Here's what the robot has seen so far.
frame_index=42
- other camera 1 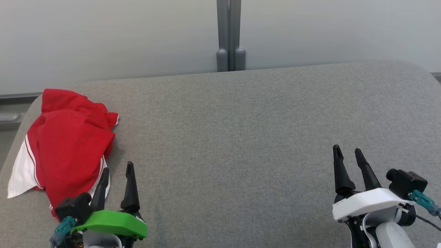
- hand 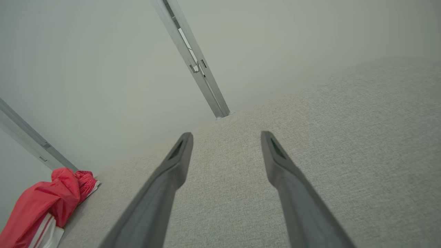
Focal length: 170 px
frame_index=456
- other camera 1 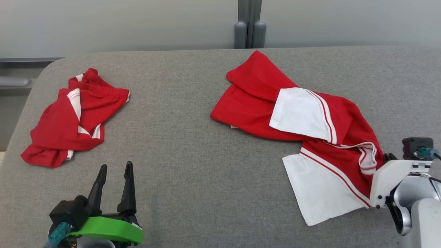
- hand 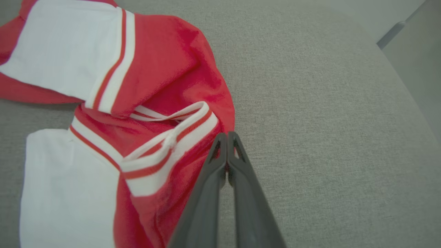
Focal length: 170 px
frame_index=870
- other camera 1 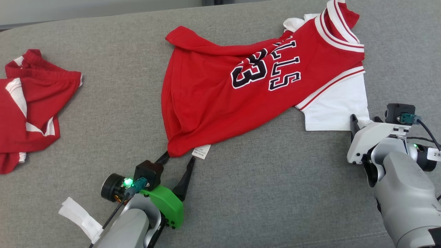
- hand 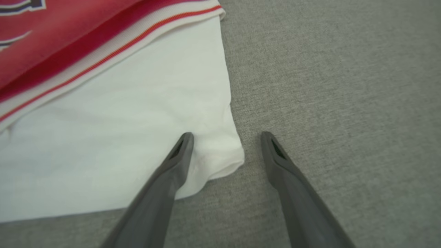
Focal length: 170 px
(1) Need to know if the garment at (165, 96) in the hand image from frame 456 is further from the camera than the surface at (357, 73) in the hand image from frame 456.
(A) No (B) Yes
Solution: A
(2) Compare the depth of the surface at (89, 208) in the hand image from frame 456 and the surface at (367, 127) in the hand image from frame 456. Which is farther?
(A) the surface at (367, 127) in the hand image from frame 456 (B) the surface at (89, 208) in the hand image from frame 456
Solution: A
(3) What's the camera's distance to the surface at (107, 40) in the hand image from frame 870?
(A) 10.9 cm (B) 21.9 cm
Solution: A
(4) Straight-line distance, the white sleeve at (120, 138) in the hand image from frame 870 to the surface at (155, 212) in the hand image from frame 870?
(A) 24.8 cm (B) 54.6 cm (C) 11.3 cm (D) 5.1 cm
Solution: D
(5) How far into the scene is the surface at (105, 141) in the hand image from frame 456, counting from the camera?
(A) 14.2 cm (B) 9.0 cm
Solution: A
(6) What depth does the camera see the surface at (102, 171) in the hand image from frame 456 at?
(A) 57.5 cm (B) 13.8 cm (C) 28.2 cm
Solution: B
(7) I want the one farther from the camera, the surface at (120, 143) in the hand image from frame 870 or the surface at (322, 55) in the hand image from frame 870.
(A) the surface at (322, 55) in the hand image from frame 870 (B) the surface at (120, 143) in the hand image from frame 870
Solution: A
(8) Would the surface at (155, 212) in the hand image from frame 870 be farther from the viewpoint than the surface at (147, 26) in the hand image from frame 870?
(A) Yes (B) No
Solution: B
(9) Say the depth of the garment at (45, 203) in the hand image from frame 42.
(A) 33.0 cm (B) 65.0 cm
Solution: A
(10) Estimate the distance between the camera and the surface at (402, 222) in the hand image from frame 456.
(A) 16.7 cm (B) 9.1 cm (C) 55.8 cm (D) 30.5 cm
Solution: A
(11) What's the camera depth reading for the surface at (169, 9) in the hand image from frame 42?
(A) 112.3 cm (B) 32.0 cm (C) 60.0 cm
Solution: C
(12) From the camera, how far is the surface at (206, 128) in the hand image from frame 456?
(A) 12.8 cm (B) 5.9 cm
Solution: A
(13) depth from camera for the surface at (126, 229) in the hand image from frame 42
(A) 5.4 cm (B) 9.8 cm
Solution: A
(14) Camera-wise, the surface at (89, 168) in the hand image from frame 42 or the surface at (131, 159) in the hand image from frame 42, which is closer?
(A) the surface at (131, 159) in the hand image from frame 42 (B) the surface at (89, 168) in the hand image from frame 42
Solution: A
